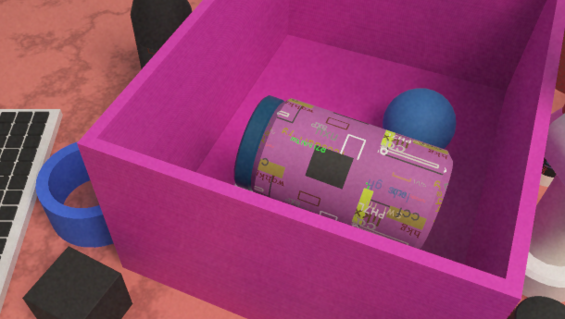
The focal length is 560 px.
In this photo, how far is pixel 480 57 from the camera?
0.672m

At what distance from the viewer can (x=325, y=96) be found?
67.5cm

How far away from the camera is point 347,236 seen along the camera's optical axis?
34.4 centimetres

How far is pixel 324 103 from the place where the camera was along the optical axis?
2.191 feet

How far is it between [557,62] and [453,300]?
229mm

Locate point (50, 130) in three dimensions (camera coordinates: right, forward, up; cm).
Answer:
(-25.6, 61.0, 3.2)

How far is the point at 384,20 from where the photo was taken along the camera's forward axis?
0.685m

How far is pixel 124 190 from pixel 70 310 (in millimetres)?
107

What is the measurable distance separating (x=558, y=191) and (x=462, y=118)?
0.715 ft

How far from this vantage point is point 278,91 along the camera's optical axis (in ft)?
2.230

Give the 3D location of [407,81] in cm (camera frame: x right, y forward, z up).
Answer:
(15.1, 69.7, 9.4)

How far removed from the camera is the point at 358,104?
667 millimetres

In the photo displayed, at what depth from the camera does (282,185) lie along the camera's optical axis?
42.1 cm

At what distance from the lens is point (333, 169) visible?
16.08 inches

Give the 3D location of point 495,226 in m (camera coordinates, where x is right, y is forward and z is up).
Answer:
(0.158, 0.426, -0.050)
